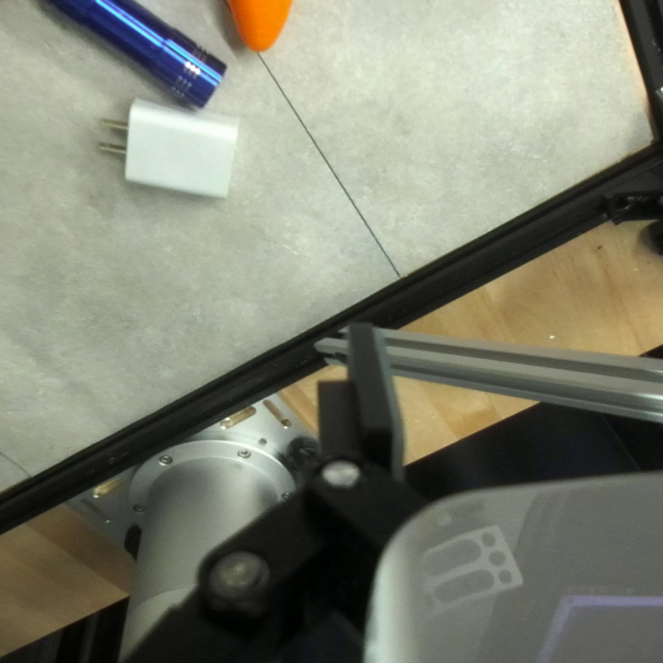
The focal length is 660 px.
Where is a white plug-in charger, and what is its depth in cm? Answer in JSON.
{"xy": [177, 150], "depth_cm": 35.0}
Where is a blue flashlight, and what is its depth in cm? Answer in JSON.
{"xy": [181, 63], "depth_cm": 30.7}
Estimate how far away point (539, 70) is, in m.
0.343
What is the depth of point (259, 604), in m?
0.093
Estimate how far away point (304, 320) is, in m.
0.419
